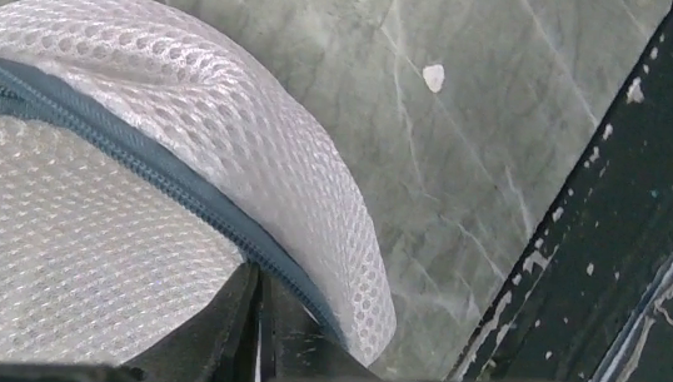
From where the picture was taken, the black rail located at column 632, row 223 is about 10 inches away.
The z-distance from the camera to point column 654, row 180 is 10 inches.
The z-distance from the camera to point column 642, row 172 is 10 inches.
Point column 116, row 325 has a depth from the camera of 7 inches.
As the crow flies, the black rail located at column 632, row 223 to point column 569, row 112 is 2 inches.
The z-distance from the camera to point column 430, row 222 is 9 inches.
